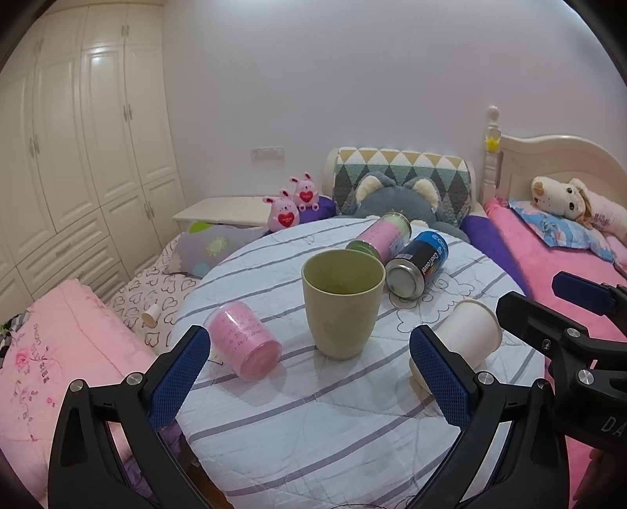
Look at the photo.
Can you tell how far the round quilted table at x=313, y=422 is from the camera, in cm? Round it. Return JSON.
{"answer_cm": 18}
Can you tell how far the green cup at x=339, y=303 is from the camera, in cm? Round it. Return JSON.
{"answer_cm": 20}
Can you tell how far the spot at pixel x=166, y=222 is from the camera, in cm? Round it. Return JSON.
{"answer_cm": 177}
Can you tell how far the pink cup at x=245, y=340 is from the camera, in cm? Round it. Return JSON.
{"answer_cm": 22}
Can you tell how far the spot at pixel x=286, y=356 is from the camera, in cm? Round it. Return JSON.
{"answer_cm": 26}
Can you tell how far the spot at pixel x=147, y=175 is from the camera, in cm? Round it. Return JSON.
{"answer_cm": 152}
